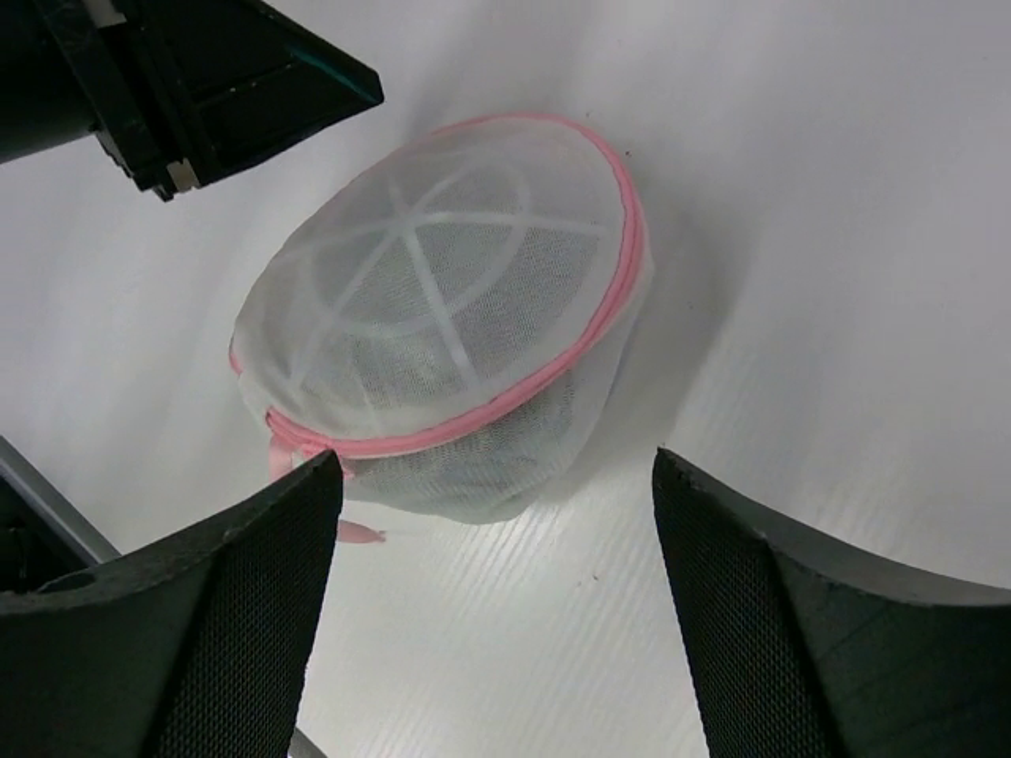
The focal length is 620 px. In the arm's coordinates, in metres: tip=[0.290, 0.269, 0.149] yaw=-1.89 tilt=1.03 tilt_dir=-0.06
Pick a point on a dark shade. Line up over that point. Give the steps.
Dark shade: at (474, 435)
Spot straight below the gripper: (620, 458)
Gap right in the image ≈ -0.030 m
Gap up in the image ≈ 0.009 m
Image right, in the arm's axes = (cos(yaw), sin(yaw)) = (cos(-1.89), sin(-1.89)) = (-0.314, -0.949)
Image up, in the arm's axes = (-sin(yaw), cos(yaw)) = (0.949, -0.314)
Move = gap right * image right + gap up * image up = -0.030 * (-0.314, -0.949) + 0.009 * (0.949, -0.314) = (0.018, 0.026) m
New position = tip + move = (0.290, 0.269) + (0.018, 0.026) = (0.308, 0.295) m
Distance to move = sqrt(0.018^2 + 0.026^2) = 0.032 m
Lined up already (within 0.02 m)? 0.032 >= 0.02, so no
